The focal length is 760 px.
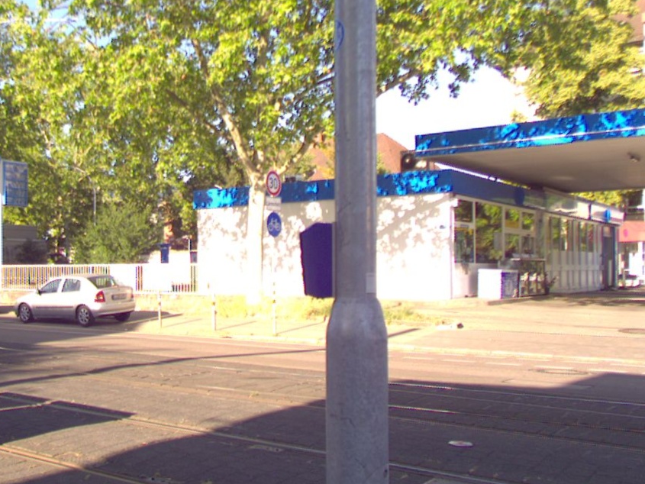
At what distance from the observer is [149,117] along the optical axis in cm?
2213

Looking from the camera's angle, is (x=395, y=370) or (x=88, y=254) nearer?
(x=395, y=370)

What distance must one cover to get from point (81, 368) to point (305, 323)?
10555 millimetres

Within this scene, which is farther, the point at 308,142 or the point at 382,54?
the point at 308,142

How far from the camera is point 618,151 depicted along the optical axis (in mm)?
25048

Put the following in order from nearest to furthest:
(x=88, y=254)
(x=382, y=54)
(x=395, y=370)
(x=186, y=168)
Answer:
(x=382, y=54)
(x=395, y=370)
(x=88, y=254)
(x=186, y=168)

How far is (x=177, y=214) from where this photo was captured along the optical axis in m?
61.8

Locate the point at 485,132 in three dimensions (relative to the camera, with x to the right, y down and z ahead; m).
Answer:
(4.47, -3.04, 23.49)

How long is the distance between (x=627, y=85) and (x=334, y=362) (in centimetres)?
4686

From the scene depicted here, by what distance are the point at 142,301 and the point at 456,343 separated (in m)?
12.0

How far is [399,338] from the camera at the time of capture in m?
17.0

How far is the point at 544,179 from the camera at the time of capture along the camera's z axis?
32055 mm

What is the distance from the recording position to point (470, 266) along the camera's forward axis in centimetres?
2557

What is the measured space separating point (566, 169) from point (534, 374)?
1930 cm

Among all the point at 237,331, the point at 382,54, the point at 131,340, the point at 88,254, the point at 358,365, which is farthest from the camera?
the point at 88,254

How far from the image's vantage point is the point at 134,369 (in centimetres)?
972

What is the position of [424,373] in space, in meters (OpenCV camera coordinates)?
(1.28, 1.69, 10.53)

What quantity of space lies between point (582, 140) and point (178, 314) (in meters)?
12.2

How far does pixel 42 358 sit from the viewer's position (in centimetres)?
1105

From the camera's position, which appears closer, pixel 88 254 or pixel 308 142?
pixel 308 142

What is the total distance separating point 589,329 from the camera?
18272 millimetres

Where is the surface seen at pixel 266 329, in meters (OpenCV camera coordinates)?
(-1.42, 2.11, 19.01)

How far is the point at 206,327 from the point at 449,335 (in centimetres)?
616
